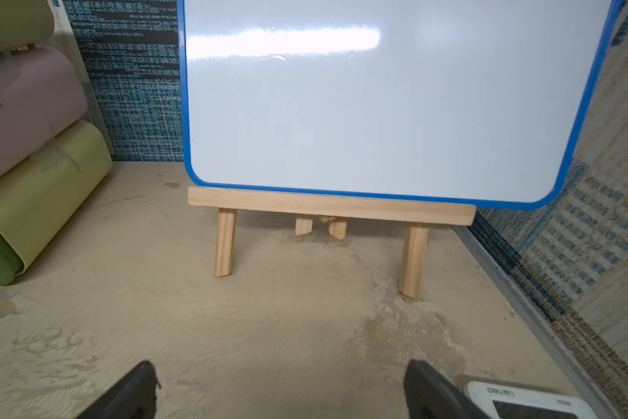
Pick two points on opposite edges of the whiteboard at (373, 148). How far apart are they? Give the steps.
True span ≈ 30.2 cm
Edges: (184, 148), (574, 148)
Span in the image = 574 - 184 = 390 px
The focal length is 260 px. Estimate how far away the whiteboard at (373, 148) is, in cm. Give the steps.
Depth = focal length · true span / span in the image = 260 · 30.2 / 390 = 20.1 cm
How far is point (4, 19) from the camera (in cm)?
23.5
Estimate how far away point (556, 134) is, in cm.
19.3
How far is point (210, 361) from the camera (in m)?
0.200
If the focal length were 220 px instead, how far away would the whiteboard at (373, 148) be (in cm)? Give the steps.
Depth = focal length · true span / span in the image = 220 · 30.2 / 390 = 17.0 cm
